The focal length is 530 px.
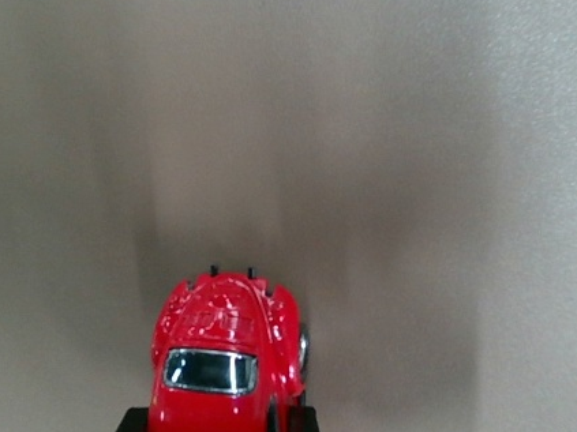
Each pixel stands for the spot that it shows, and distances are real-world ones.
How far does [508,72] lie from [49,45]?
0.138 metres

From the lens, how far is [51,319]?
0.192 m

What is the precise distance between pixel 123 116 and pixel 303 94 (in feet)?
0.193

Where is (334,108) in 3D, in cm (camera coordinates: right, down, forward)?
(1.3, -3.0, 15.3)

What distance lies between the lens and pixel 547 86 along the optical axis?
5.48 inches

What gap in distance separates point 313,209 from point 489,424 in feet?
0.279

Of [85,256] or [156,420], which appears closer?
[156,420]

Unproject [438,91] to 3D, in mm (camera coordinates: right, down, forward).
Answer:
(40, -33, 146)

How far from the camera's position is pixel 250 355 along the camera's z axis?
0.450 ft

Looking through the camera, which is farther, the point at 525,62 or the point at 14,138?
the point at 14,138

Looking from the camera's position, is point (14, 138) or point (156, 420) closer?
point (156, 420)

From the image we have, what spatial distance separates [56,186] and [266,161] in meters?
0.076

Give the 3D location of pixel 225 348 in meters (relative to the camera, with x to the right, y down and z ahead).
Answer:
(-0.017, 0.035, 0.137)

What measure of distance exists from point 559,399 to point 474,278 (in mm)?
44

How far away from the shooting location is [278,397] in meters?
0.146

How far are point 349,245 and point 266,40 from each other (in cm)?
6.5

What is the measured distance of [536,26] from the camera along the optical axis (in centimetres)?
13.7

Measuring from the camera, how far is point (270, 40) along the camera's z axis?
0.152m

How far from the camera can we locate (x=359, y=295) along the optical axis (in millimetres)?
163

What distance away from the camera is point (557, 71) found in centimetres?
13.8

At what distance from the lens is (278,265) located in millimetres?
167
